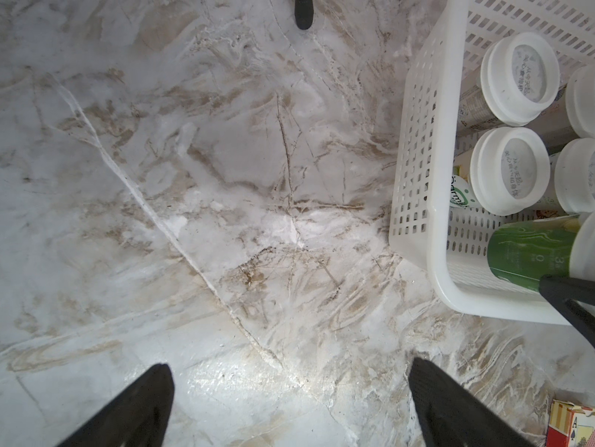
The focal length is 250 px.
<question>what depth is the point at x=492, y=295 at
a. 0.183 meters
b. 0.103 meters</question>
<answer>a. 0.183 meters</answer>
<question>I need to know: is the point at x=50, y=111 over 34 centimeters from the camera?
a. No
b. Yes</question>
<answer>a. No</answer>
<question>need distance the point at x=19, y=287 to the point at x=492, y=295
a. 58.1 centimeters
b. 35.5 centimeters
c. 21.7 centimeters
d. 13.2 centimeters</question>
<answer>b. 35.5 centimeters</answer>
